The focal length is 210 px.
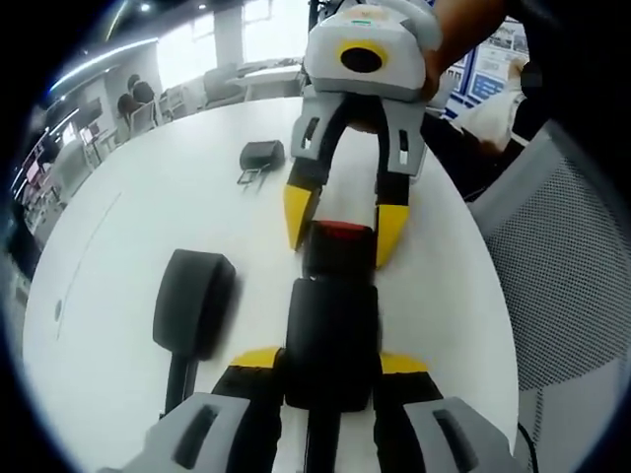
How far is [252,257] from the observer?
0.16 metres

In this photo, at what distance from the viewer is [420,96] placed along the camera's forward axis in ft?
0.34

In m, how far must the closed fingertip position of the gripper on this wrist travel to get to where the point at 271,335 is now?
0.04

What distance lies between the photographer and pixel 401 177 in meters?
0.13

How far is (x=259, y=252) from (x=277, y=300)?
0.05 metres

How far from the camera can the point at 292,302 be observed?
0.367 ft

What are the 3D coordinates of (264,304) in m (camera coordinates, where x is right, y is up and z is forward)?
(-0.043, -0.035, 0.142)

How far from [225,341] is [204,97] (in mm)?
3638

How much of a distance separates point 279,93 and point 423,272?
2.65m

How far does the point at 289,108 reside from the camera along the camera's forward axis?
408 mm

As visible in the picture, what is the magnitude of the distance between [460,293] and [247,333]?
0.17 meters

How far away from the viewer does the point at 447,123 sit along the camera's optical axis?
77.4cm

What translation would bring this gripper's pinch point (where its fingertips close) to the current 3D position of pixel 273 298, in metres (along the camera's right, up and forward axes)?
(-0.041, 0.028, 0.030)

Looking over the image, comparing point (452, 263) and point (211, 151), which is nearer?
point (452, 263)

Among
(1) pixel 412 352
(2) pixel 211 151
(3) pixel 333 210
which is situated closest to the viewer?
(1) pixel 412 352

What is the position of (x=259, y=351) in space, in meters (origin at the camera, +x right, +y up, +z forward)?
(-0.034, -0.049, 0.096)

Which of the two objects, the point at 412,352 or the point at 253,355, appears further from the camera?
the point at 412,352

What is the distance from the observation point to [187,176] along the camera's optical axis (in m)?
0.24

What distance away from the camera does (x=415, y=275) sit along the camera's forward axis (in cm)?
15.9

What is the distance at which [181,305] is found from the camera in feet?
0.36

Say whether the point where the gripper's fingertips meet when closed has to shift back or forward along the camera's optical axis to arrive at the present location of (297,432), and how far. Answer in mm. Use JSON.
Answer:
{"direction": "back", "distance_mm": 23}

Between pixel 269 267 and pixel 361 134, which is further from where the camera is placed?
pixel 361 134

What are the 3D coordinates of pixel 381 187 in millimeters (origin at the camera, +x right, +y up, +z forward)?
(38, 46, 133)

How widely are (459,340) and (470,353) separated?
0.61 inches

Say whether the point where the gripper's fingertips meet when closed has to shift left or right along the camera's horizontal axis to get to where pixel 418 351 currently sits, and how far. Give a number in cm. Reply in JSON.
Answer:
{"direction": "right", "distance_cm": 6.1}

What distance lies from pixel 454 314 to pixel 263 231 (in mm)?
177

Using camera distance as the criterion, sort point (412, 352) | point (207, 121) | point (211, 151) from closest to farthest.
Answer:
1. point (412, 352)
2. point (211, 151)
3. point (207, 121)
